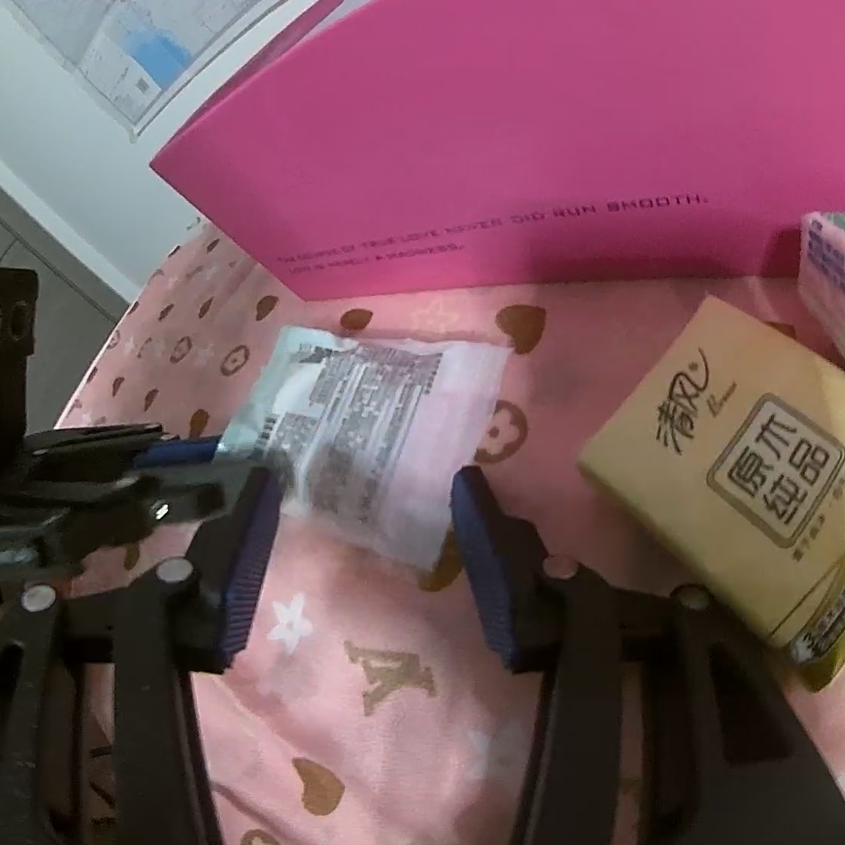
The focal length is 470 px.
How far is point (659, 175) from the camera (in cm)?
9.2
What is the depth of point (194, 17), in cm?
39.5
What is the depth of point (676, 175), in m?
0.089
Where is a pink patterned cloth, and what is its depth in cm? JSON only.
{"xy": [365, 736], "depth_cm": 9.2}
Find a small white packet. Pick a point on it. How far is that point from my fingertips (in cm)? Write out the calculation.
Where the fingertips would meet: at (365, 491), depth ≈ 12.9 cm
Small white packet: at (365, 429), depth ≈ 14.4 cm
Forward = object depth − fingertip depth = 14.4 − 12.9 = 1.5 cm
Right of the fingertips ≈ 0.0 cm
Down from the fingertips ≈ -1.6 cm
Distance = √(forward² + right² + down²) = √(1.5² + 0.0² + (-1.6)²) = 2.2 cm
